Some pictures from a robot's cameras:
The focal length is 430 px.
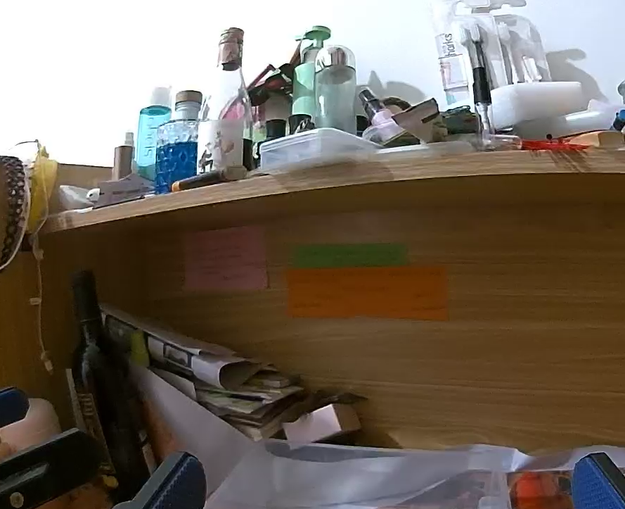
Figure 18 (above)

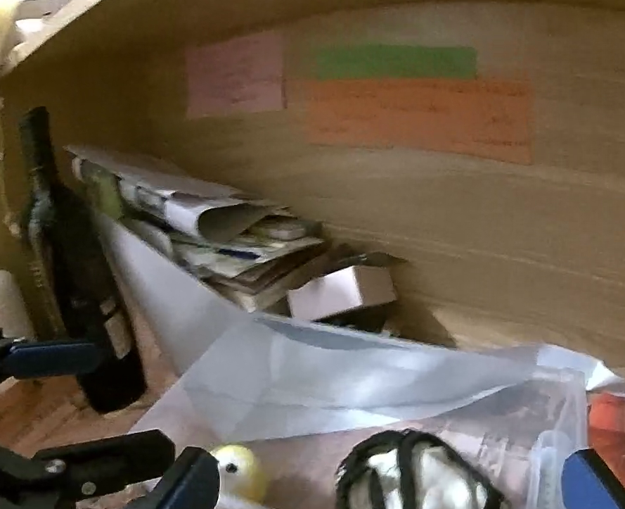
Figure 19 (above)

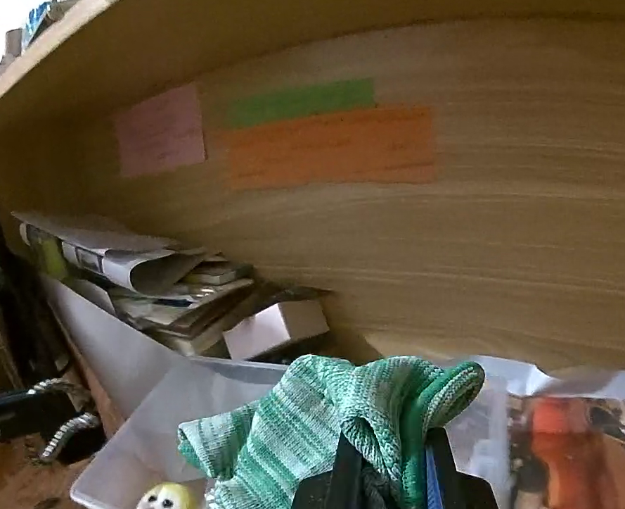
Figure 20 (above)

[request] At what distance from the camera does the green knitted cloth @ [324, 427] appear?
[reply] 12.4 centimetres
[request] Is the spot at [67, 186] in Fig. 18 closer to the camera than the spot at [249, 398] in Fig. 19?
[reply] no
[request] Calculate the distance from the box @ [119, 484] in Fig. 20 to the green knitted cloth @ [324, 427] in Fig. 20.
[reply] 22.2 centimetres
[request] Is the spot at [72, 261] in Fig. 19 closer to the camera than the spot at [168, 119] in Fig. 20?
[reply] yes
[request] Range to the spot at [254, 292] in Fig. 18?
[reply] 58.7 centimetres
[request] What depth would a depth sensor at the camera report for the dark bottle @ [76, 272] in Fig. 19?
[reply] 34.8 centimetres
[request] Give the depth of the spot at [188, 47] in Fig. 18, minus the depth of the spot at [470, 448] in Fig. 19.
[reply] 38.6 centimetres
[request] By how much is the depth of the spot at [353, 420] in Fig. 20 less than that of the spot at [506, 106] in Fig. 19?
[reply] 19.0 centimetres
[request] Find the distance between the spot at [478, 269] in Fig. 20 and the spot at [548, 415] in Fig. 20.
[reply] 14.8 centimetres
